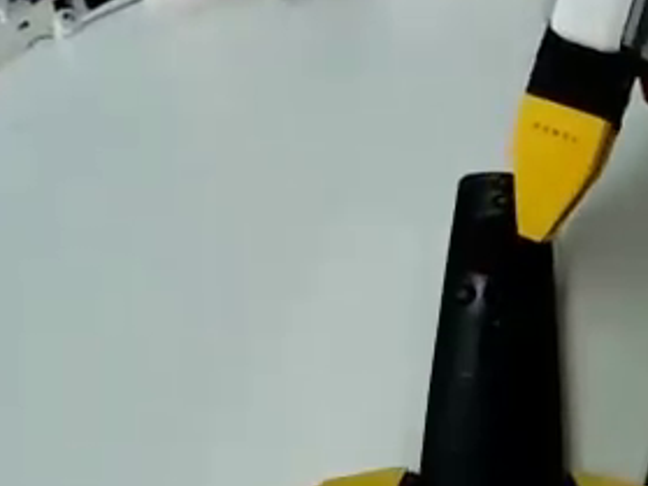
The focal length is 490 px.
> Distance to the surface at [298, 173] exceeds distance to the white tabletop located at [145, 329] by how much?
53mm
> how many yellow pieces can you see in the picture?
there are three yellow pieces in view.
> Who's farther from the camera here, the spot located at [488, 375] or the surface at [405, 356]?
the surface at [405, 356]
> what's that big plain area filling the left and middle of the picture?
a white tabletop
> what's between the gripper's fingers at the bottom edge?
there's a long, dark, tapered object between the fingers.
